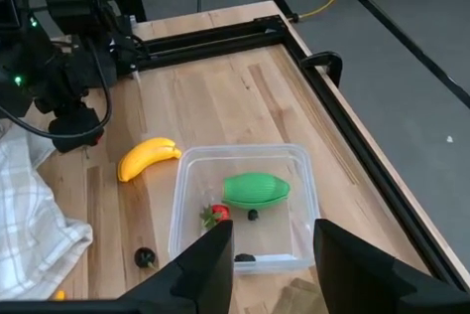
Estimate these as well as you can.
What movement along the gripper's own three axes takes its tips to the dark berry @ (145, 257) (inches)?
5.4 inches to the left, then 6.9 inches down, then 9.4 inches forward
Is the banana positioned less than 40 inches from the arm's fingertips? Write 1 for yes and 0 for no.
1
